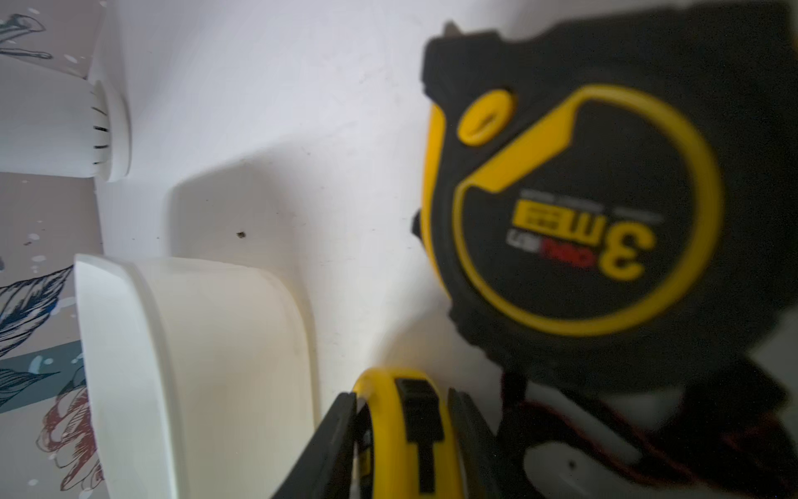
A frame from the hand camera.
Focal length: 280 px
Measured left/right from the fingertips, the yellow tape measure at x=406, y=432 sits 0.1 centimetres right.
